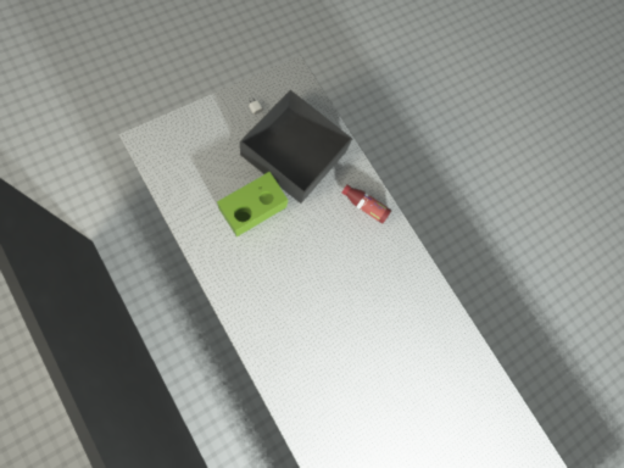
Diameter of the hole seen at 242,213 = 2 in
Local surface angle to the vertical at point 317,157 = 90 deg
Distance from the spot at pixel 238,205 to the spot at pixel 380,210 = 15 in
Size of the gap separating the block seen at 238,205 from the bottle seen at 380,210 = 6 in
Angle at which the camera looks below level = 73 deg
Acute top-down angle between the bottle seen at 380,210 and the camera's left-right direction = 33 deg
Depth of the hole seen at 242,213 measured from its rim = 2 in
